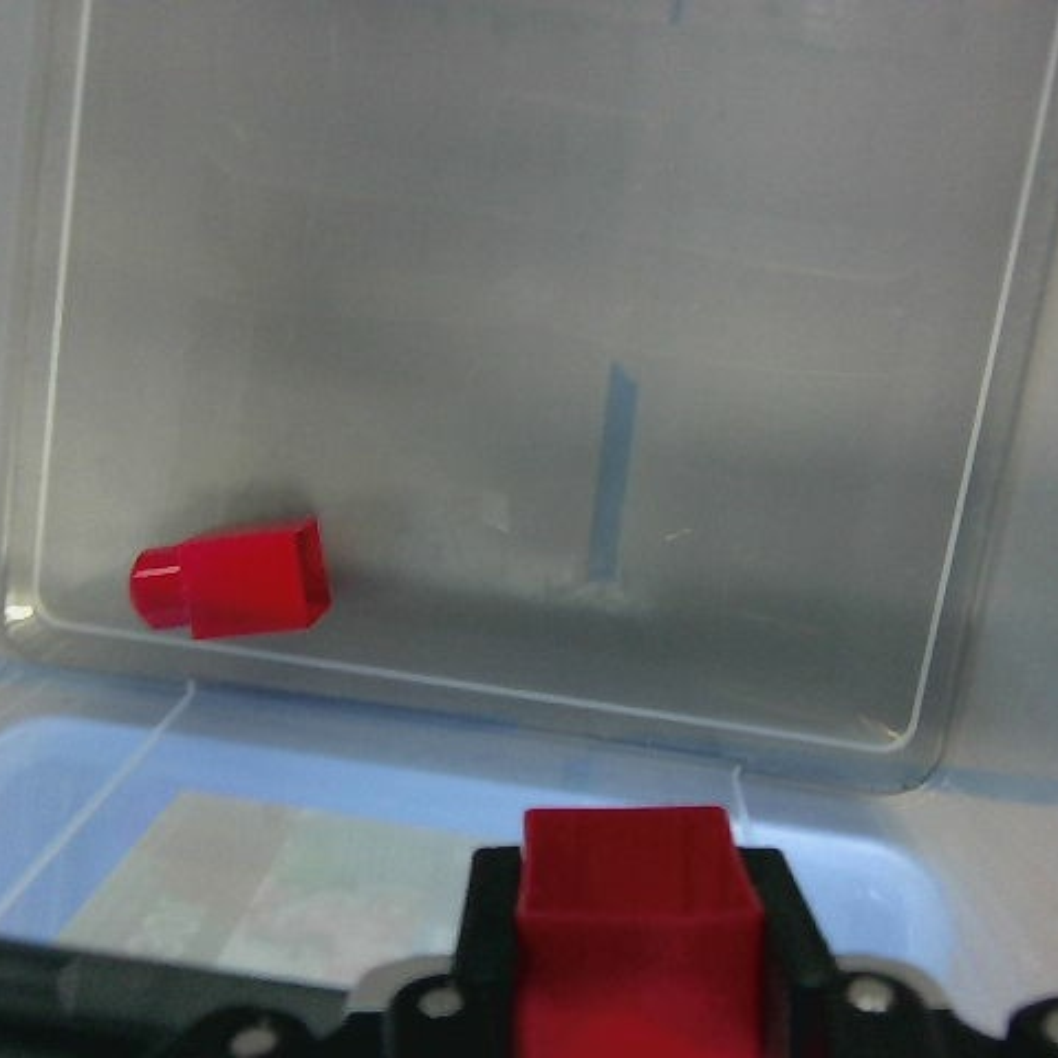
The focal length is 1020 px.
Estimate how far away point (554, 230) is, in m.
0.332
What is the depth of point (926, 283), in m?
0.333
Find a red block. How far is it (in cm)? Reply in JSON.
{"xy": [236, 583], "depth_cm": 31.2}
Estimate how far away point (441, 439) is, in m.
0.341
